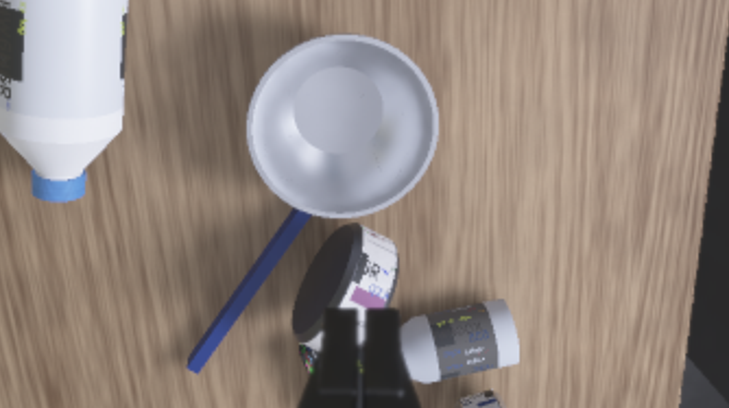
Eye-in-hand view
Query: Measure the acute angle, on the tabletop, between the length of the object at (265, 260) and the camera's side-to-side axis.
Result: 55 deg.
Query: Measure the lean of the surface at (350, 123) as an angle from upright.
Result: 90 deg.
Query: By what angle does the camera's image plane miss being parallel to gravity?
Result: 66 deg.
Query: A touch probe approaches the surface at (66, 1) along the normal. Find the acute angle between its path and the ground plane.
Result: 73 deg.
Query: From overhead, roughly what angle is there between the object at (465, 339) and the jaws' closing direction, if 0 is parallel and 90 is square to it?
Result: 10 deg.
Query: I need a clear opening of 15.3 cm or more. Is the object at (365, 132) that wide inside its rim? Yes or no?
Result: No.
